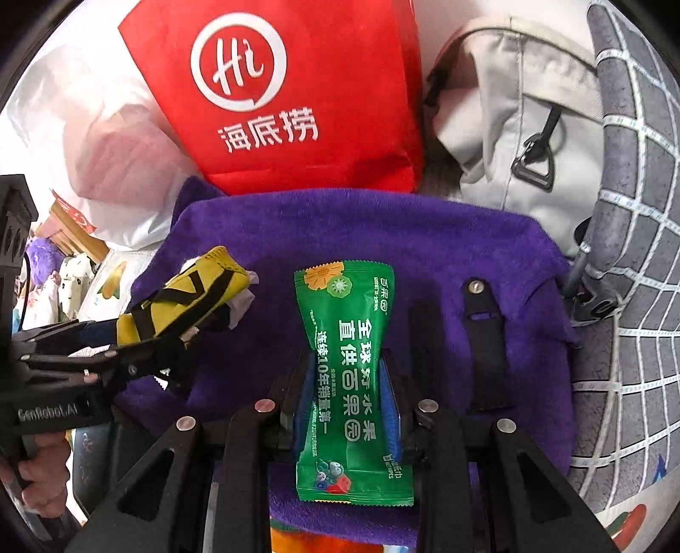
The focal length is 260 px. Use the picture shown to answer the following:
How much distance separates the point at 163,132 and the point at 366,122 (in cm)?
27.5

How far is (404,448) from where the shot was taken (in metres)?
0.062

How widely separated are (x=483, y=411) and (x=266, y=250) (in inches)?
7.87

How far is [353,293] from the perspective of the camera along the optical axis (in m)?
0.126

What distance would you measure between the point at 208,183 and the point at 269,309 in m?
0.175

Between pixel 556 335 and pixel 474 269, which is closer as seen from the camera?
pixel 556 335

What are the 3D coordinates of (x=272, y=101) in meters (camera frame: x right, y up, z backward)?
(-0.053, 0.135, -0.148)

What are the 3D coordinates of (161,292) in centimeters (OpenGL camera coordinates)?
(-12.7, -0.2, -14.9)

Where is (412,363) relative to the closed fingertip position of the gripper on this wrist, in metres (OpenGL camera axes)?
(0.039, -0.008, -0.022)

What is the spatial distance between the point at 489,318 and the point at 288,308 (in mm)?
139

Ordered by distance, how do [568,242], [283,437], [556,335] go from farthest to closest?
1. [568,242]
2. [556,335]
3. [283,437]

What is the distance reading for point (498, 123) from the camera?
5.29 inches

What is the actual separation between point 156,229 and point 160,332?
7.98 inches

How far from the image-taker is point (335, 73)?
4.86 inches

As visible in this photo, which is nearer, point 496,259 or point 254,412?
point 254,412

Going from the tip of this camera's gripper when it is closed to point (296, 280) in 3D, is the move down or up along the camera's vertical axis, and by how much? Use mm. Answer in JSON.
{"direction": "up", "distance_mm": 41}

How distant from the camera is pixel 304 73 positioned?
0.126 meters

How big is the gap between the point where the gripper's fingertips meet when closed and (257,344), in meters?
0.079

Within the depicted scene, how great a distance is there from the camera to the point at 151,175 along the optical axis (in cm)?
21.3

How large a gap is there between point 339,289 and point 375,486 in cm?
9.4

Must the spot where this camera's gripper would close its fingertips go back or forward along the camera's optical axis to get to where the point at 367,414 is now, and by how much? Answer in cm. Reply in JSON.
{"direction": "back", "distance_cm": 2.7}

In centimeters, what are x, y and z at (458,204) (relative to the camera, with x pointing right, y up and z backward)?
(8.1, 6.1, -17.0)

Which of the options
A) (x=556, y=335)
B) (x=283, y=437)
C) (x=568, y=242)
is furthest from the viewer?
(x=568, y=242)

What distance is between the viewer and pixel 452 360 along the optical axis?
0.481ft

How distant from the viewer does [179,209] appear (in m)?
0.246

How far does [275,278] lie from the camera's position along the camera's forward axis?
19.9 cm

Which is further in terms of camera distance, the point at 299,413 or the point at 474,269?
the point at 474,269
